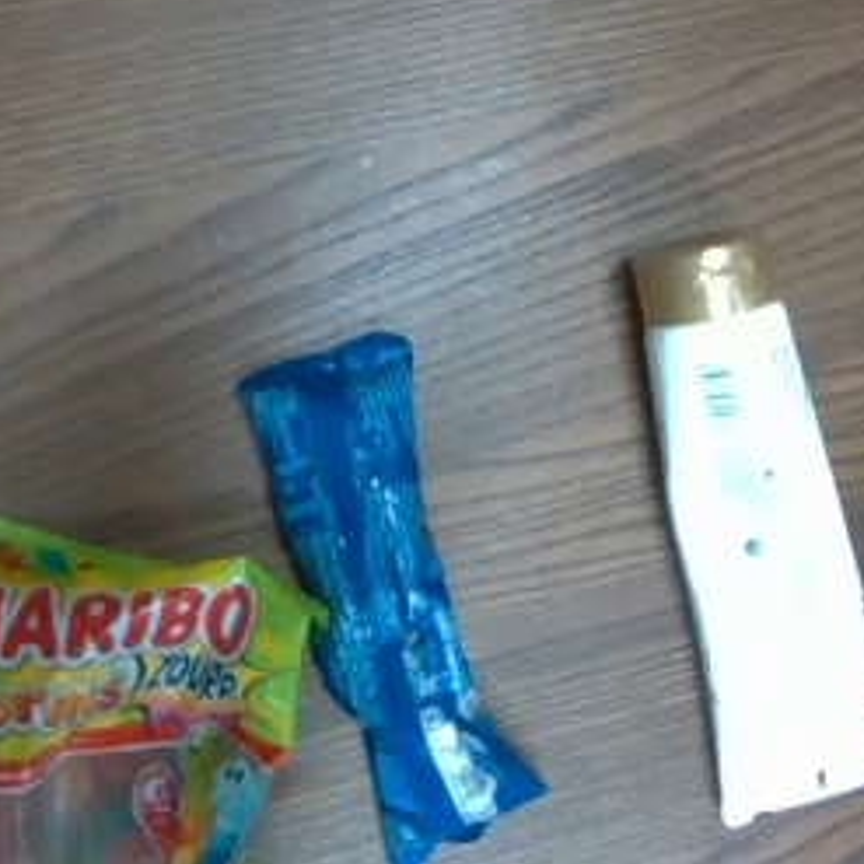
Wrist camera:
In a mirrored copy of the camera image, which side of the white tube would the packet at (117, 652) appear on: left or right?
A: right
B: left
A
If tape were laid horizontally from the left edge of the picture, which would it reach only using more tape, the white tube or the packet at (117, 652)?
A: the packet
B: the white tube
B
